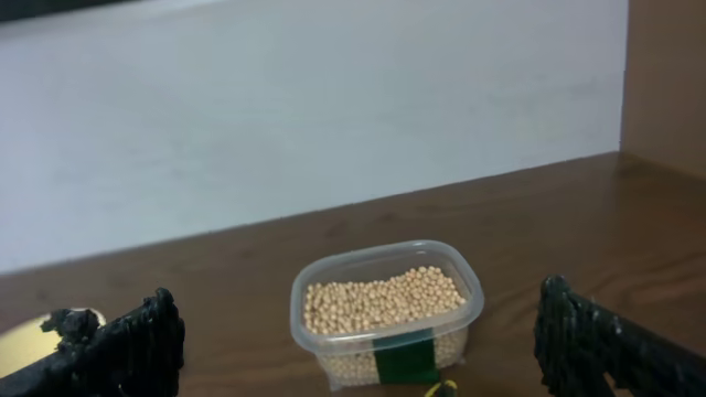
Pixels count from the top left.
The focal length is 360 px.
From the look of it, the green label at (x=405, y=363) is 28.6 cm from the camera.
In the tool frame, the up-or-down offset from the tool line to the green label at (x=405, y=363) is 17.0 cm down.
Relative to the end effector, the green label at (x=405, y=363) falls on the right.
